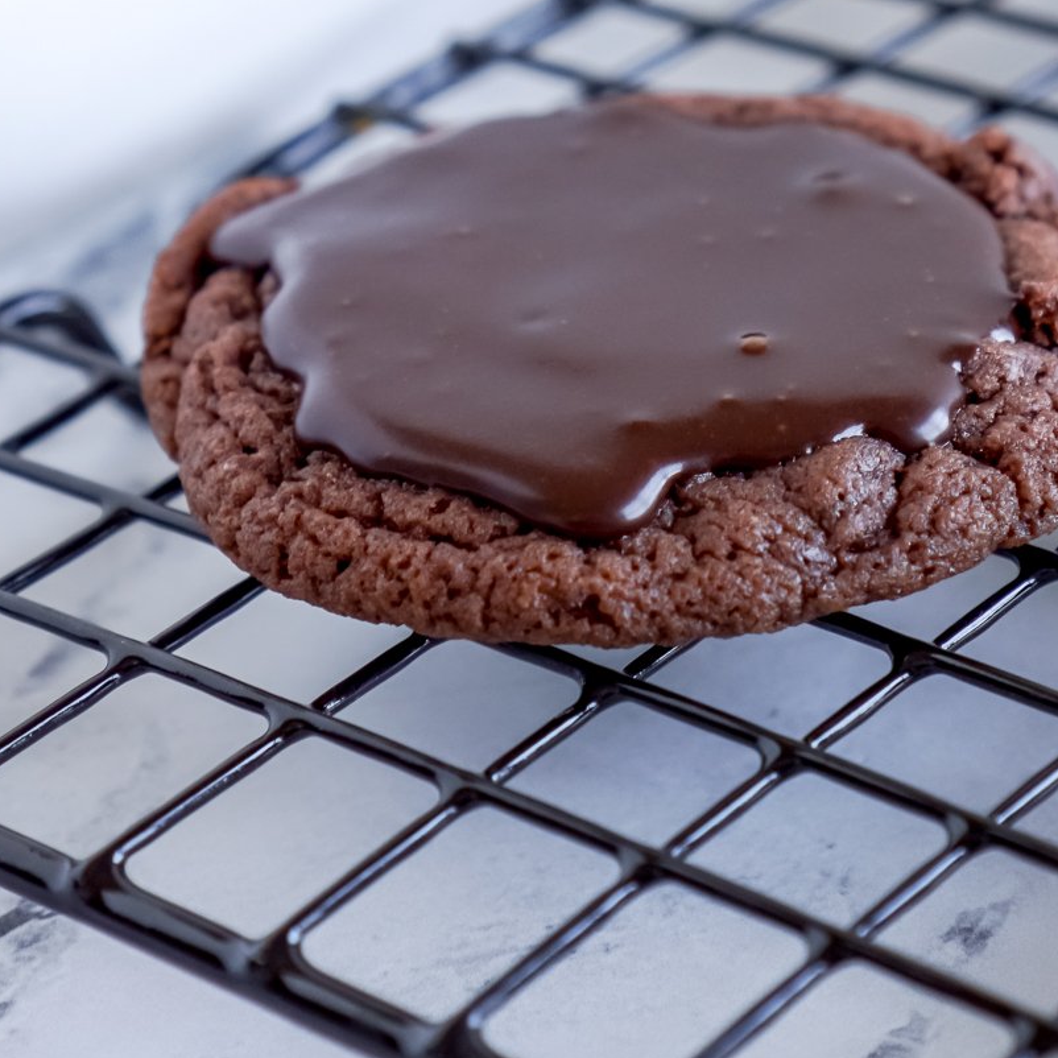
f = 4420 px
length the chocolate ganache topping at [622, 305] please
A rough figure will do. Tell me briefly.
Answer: close to 59 mm
